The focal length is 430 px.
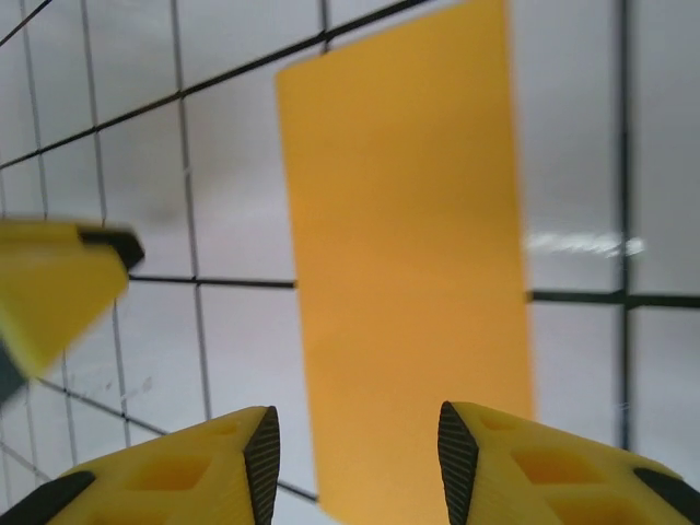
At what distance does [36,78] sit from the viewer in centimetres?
33.6

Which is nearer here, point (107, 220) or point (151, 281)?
point (151, 281)

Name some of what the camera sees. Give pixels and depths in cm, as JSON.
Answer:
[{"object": "sheet", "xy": [410, 283], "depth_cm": 15.9}]

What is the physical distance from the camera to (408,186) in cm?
15.5

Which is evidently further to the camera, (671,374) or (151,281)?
(151,281)

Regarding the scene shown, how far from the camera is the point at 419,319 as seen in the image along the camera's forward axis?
15.8 centimetres

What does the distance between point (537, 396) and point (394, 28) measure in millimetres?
134

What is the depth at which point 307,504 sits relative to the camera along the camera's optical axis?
20.4cm

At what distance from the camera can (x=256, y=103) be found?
19.6 centimetres

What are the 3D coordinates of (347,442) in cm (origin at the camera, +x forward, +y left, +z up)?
(18.5, 0.1, -7.5)

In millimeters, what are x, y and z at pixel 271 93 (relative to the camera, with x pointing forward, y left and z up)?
(190, 34, 76)

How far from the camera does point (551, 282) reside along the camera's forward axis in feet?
0.428

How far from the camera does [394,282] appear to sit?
0.534ft

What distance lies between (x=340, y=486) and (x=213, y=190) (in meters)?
0.154

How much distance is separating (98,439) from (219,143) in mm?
267

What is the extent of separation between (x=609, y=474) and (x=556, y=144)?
95 millimetres

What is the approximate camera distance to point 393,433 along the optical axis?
0.170 metres
